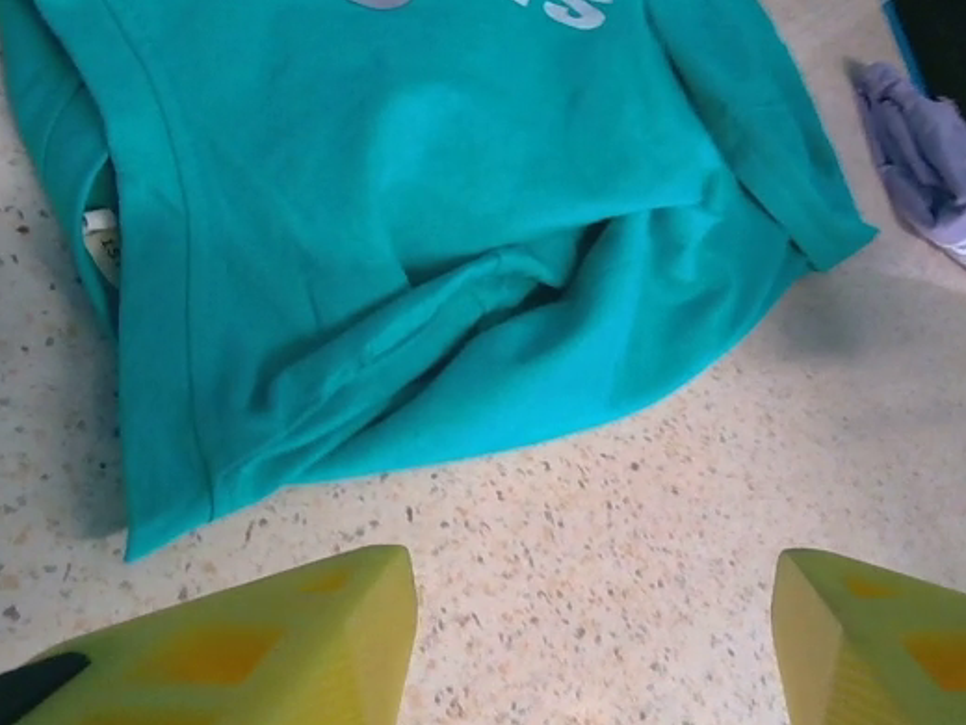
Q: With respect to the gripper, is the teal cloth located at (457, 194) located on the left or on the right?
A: left
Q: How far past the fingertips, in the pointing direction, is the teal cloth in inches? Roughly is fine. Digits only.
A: 6
